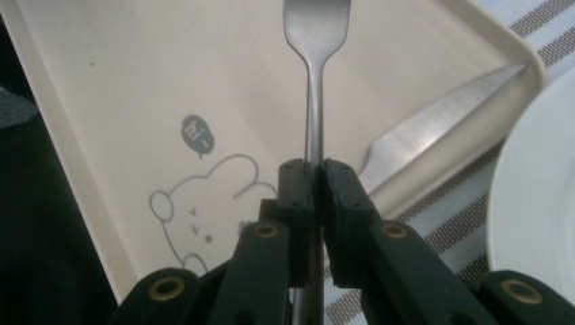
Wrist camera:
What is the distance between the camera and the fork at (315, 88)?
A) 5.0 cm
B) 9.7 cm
B
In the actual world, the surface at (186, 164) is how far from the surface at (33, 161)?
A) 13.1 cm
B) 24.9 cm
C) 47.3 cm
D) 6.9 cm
A
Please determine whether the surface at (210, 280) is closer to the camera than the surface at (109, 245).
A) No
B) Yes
B
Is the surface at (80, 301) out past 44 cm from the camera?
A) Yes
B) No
B
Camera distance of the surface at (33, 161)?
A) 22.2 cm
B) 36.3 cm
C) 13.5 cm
A
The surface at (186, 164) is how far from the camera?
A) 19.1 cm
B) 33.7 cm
A
